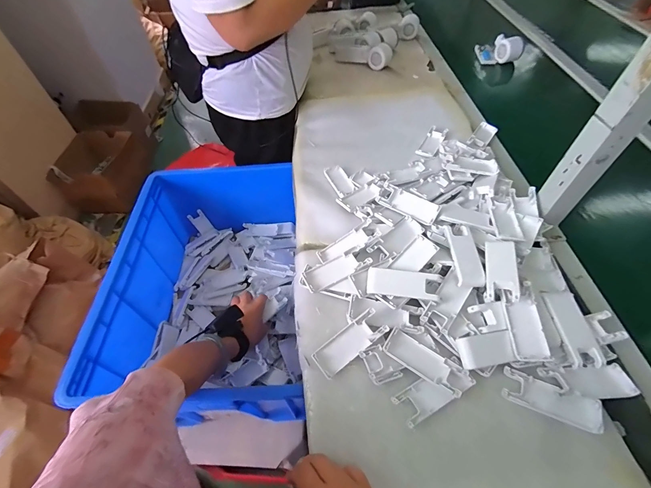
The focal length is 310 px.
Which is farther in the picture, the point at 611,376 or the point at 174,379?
the point at 611,376

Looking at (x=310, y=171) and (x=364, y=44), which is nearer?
(x=310, y=171)

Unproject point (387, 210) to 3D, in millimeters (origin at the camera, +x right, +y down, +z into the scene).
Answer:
(108, -57, 550)

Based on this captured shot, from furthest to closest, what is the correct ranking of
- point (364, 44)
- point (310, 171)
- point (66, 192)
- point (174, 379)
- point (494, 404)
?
1. point (66, 192)
2. point (364, 44)
3. point (310, 171)
4. point (494, 404)
5. point (174, 379)

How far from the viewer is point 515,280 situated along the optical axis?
1.374 ft

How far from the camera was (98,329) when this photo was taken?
1.672 feet

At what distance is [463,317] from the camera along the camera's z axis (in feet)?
1.42

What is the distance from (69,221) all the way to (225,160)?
2.816 ft

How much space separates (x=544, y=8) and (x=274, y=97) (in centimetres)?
188.0

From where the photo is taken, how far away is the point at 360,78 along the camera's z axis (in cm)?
89.5

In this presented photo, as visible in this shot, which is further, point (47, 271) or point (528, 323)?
point (47, 271)

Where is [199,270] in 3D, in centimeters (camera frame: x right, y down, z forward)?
(-32.6, 6.9, 79.7)

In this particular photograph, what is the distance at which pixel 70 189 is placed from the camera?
55.41 inches

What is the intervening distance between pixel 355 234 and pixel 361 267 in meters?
0.07

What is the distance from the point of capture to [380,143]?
0.70 metres

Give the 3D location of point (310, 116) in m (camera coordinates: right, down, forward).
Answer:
(-0.037, -0.304, 0.754)

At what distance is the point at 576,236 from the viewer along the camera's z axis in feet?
2.91

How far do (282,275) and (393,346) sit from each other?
38.0 cm

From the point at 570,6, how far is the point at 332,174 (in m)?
1.92

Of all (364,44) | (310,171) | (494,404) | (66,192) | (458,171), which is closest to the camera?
(494,404)

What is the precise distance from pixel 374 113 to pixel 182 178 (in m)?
0.49

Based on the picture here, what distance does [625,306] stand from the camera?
0.72 metres

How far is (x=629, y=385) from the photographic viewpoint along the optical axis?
14.95 inches
